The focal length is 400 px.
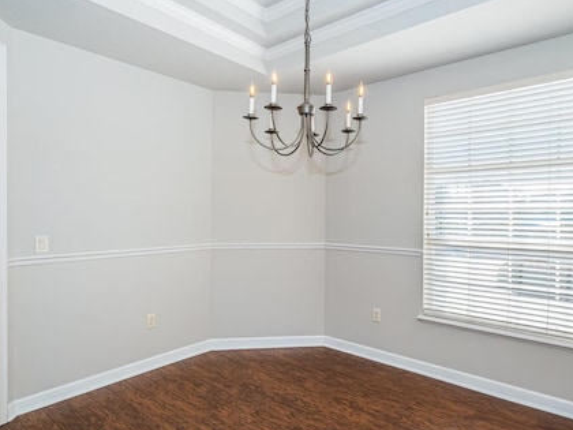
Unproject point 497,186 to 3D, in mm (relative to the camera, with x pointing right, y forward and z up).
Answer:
(1562, 2880, 211)

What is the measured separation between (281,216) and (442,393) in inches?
82.9

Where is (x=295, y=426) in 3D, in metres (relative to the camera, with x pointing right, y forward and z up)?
(0.06, 2.53, -1.34)

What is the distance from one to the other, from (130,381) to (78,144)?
6.18ft

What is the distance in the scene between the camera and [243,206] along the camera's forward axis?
4.01 meters

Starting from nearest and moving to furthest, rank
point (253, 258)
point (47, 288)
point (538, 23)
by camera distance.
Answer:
1. point (538, 23)
2. point (47, 288)
3. point (253, 258)

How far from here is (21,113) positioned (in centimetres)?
281

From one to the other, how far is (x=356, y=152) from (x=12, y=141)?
8.65ft

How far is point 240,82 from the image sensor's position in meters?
3.70

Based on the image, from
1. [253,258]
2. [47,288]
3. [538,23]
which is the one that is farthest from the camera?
[253,258]

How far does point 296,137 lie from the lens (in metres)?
4.00

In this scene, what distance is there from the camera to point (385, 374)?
10.9 ft

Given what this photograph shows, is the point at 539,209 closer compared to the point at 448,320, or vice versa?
the point at 539,209

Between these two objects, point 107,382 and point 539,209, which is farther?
point 107,382

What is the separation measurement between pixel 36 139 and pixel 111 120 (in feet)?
1.85

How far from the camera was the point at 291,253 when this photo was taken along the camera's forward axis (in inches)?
159

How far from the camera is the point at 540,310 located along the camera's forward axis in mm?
2668

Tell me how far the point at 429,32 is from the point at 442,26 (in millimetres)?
101

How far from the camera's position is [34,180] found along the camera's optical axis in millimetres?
2884

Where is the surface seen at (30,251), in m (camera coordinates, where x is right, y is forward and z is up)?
(-1.72, 2.87, -0.25)

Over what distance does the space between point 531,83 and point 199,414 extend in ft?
10.5

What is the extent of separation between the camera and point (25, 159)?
2834mm
